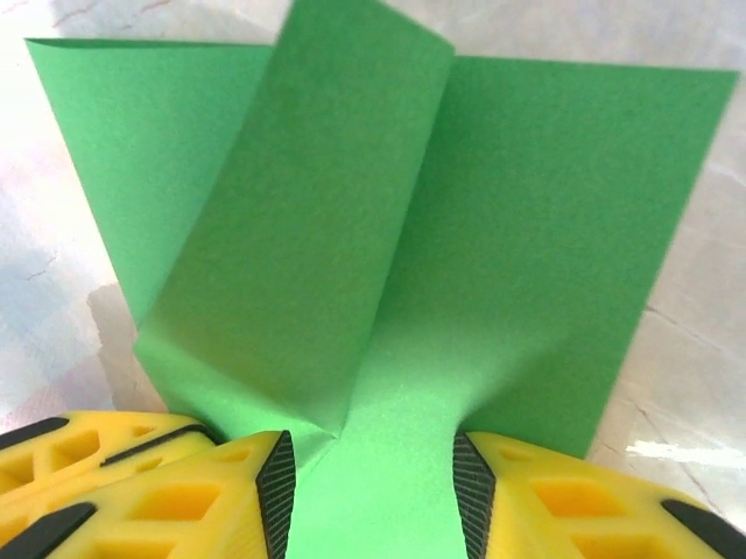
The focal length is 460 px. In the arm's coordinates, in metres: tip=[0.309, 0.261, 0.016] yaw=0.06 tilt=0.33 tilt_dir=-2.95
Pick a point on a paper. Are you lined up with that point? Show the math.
Paper: pixel (547, 210)
Spot straight below the gripper: (383, 432)
Gap right in the picture ≈ 0.024 m
Gap up in the picture ≈ 0.053 m
Picture right, in the arm's axes = (cos(yaw), sin(yaw)) = (cos(0.06), sin(0.06)) = (0.998, 0.060)
Picture up, in the arm's axes = (-sin(yaw), cos(yaw)) = (-0.060, 0.998)
Move = gap right · picture right + gap up · picture up = 0.024 · (0.998, 0.060) + 0.053 · (-0.060, 0.998) = (0.021, 0.054) m
New position = tip + move = (0.309, 0.261) + (0.021, 0.054) = (0.330, 0.315) m
Distance to move = √(0.021² + 0.054²) = 0.058 m
Lined up (within 0.02 m)? 0.058 ≥ 0.02, so no
